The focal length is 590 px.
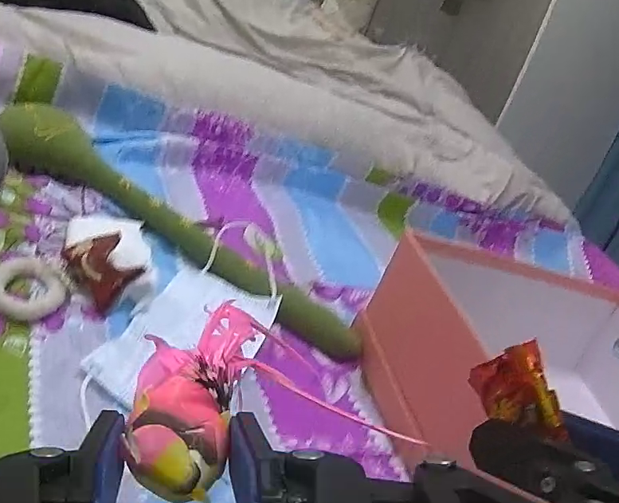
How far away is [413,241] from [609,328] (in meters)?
0.33

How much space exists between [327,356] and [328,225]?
22.8cm

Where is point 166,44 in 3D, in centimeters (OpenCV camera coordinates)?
(-19.0, -29.5, 79.0)

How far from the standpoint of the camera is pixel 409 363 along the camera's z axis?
0.46 meters

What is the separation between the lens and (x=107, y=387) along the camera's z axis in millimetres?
373

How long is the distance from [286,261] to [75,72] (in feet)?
1.11

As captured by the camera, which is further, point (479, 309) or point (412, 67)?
point (412, 67)

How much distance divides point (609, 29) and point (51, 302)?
2.35 metres

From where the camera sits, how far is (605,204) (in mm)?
2485

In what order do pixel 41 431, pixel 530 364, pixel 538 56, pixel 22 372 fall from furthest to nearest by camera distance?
pixel 538 56, pixel 22 372, pixel 41 431, pixel 530 364

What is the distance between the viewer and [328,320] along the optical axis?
0.52 meters

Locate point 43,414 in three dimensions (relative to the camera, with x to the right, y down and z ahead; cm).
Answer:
(-16.5, 10.3, 33.9)

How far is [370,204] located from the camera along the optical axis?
79.6 centimetres

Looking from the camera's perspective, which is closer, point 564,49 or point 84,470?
point 84,470

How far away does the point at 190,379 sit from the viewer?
15.7 cm

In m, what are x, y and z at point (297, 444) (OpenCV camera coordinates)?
(-0.005, 0.137, 0.413)

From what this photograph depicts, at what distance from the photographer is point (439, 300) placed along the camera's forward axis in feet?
1.45

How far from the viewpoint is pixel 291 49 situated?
1.11 meters

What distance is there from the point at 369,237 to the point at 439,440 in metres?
0.36

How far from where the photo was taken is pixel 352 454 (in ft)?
1.33

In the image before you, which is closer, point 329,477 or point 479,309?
point 329,477

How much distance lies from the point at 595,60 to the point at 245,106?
1.93 m

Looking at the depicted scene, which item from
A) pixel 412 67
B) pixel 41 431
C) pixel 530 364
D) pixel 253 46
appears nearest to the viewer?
pixel 530 364
